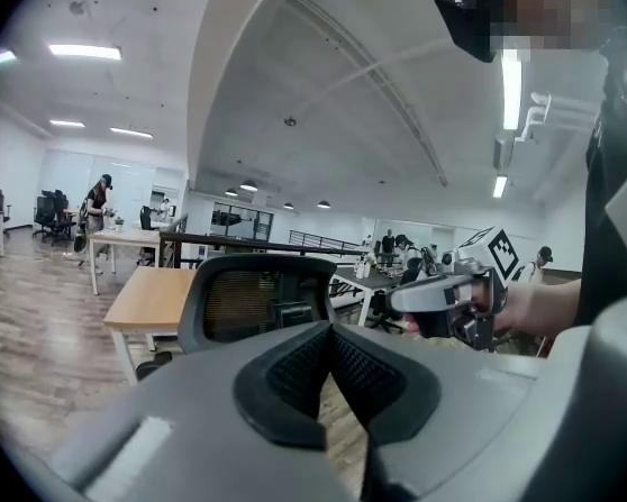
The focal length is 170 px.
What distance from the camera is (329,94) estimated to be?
217.2cm

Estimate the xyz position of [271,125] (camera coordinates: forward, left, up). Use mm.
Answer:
(3248, 1007, 2832)

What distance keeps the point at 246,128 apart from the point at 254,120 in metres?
0.44

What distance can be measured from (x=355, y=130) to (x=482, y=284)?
13.050ft

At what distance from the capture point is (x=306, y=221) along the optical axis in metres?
6.42

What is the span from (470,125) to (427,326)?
142.99 inches

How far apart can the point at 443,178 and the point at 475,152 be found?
1.56 m

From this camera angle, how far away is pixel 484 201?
341.4cm

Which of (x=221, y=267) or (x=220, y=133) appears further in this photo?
(x=220, y=133)

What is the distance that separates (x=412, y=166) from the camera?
156.93 inches

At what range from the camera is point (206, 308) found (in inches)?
10.17

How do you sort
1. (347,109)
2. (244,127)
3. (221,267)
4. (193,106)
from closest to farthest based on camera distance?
(221,267)
(193,106)
(347,109)
(244,127)

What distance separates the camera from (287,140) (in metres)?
3.90

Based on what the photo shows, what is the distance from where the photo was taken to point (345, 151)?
398.8cm

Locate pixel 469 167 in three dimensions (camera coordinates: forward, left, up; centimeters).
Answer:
(291.4, -382.1, 204.0)

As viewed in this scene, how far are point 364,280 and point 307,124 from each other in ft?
11.02

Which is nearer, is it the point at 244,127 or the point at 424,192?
the point at 244,127

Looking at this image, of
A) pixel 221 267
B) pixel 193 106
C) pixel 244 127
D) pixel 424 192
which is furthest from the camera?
pixel 424 192

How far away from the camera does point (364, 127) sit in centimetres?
289.4

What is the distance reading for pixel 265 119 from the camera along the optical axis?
3053mm

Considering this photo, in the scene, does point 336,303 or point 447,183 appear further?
point 447,183

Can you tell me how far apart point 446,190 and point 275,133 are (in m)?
5.33

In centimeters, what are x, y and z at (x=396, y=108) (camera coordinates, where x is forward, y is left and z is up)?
(195.4, -125.5, 223.9)
